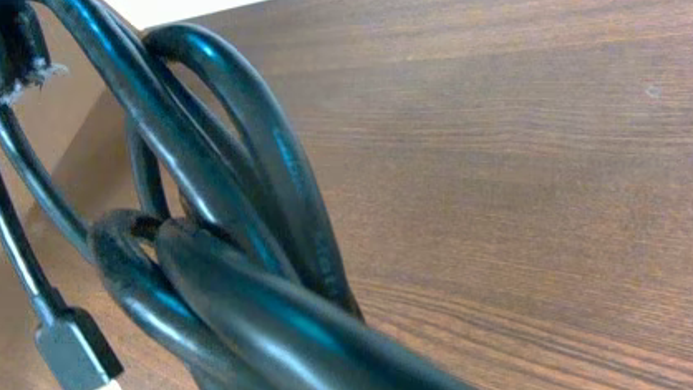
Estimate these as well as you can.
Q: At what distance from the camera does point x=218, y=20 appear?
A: The depth is 87 centimetres.
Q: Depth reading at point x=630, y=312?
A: It's about 33 centimetres away.
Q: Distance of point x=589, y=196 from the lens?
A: Approximately 38 centimetres.
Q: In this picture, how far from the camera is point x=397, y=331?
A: Looks like 41 centimetres.
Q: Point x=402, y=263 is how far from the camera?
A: 44 centimetres.
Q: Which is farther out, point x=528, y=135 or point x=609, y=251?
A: I think point x=528, y=135.
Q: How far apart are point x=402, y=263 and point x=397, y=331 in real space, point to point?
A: Best guess: 6 centimetres.
